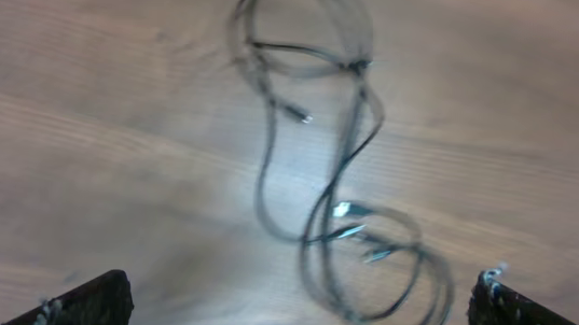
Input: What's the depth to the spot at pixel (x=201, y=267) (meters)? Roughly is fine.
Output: 0.39 m
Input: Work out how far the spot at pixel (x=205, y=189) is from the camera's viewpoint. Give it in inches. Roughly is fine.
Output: 16 in
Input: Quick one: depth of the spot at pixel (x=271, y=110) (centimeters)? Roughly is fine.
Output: 43 cm
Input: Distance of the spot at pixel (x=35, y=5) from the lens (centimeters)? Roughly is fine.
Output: 39 cm
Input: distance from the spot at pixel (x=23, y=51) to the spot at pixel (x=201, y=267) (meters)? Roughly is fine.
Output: 0.30 m
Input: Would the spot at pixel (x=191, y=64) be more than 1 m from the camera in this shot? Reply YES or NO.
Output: NO
